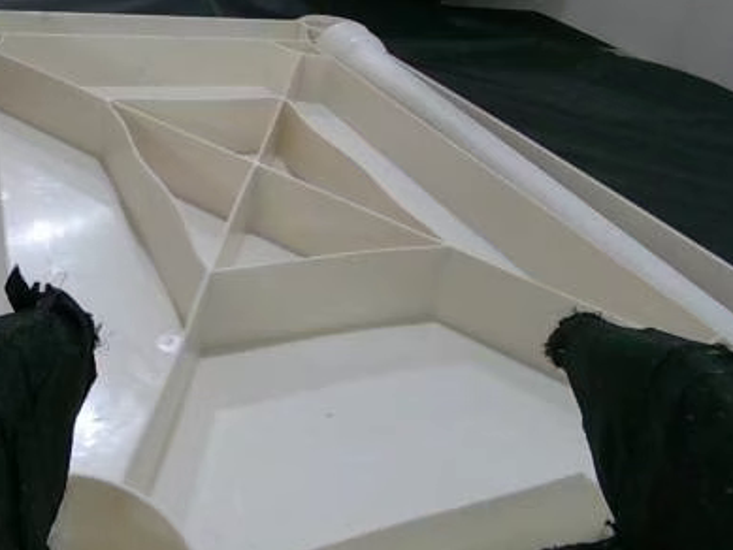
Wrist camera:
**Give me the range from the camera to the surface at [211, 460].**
21.4 cm

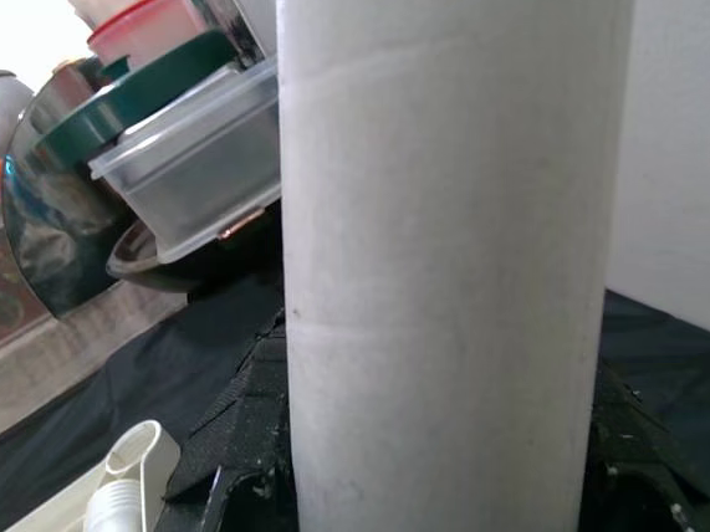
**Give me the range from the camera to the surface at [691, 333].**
32.4 cm

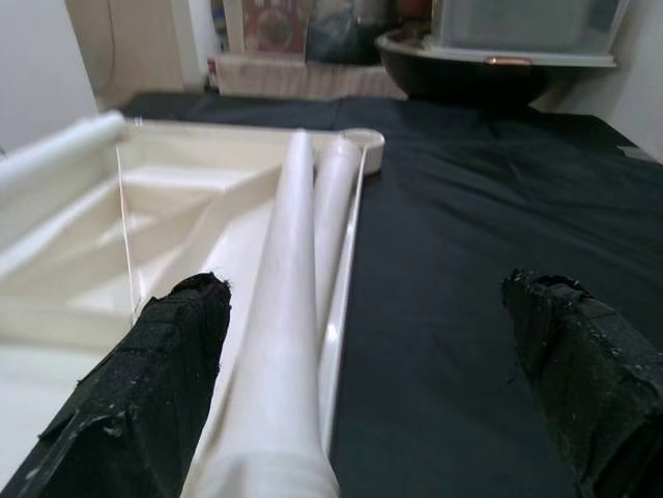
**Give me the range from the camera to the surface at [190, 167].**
46.7 cm

